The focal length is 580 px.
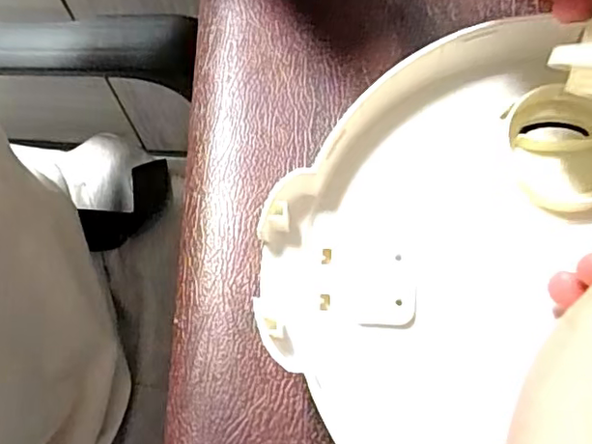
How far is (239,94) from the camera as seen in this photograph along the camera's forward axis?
288 millimetres

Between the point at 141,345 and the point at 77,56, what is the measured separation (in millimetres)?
221

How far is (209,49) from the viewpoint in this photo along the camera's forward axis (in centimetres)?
29.7

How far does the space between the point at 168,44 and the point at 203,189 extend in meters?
0.214

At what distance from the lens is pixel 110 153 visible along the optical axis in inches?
19.25

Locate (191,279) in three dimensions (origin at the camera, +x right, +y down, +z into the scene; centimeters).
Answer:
(-4.7, 2.6, 25.8)

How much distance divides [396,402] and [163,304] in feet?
0.878

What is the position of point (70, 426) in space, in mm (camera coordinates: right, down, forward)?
(-143, 130, 364)

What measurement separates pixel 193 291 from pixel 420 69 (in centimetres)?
13.4

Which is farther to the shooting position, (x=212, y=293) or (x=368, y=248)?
(x=212, y=293)

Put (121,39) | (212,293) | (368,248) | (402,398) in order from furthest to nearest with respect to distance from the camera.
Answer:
(121,39) > (212,293) > (368,248) > (402,398)

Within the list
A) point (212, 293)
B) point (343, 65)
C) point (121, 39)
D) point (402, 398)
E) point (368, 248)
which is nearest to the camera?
point (402, 398)

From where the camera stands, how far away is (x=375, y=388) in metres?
0.205

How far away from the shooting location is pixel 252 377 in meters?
0.241

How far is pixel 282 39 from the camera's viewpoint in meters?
0.298

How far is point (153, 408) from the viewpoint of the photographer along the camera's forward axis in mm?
408

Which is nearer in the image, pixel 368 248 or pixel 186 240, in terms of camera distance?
pixel 368 248

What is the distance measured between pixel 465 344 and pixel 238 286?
9.7 cm

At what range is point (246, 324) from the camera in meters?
0.249

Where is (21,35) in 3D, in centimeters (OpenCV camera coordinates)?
(-21.3, -14.5, 44.2)

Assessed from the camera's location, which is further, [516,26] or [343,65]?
[343,65]

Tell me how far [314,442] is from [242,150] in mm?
135

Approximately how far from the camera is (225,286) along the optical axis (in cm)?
25.5
